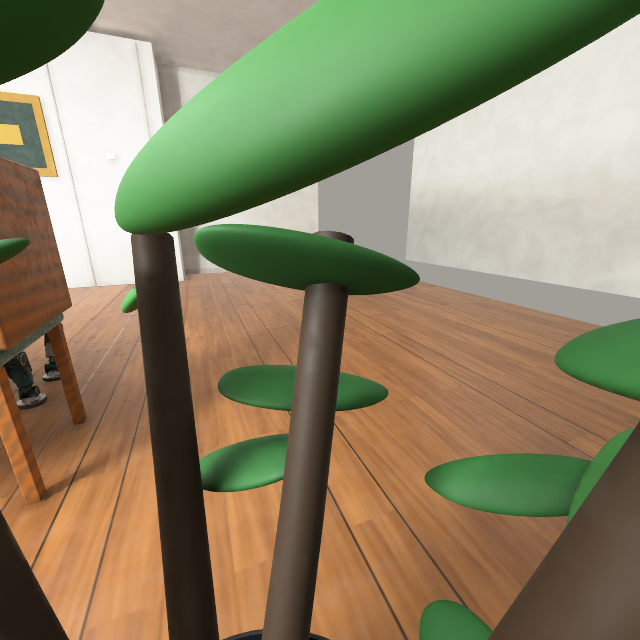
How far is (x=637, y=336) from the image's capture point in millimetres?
78

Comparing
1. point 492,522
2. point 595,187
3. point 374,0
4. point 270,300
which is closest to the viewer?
point 374,0

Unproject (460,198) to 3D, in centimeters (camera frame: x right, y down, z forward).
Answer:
(227.8, -197.0, 500.8)

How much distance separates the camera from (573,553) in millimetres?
81

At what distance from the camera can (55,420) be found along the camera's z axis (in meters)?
1.210

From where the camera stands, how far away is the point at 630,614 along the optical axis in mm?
70

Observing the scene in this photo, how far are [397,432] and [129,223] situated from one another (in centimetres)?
118.3

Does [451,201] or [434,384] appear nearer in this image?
[434,384]

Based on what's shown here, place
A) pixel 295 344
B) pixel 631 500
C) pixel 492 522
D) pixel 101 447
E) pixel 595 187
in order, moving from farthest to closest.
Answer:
1. pixel 595 187
2. pixel 295 344
3. pixel 101 447
4. pixel 492 522
5. pixel 631 500

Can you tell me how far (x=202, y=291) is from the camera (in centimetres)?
352.9

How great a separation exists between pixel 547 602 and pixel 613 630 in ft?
0.047

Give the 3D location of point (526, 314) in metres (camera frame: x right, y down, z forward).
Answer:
(1.718, -0.046, 2.570)

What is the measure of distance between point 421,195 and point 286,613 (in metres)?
6.488

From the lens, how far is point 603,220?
330.4 centimetres

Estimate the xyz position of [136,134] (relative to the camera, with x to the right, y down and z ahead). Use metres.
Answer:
(-2.122, -2.145, 3.571)

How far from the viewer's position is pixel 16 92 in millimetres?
3127

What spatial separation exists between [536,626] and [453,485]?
22.3cm

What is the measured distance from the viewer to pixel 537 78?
147.41 inches

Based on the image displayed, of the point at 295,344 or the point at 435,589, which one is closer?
the point at 435,589

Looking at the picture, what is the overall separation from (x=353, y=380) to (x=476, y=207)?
536.9 centimetres

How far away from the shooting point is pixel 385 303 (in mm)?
2950

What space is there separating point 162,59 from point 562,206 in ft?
17.061

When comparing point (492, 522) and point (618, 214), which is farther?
point (618, 214)
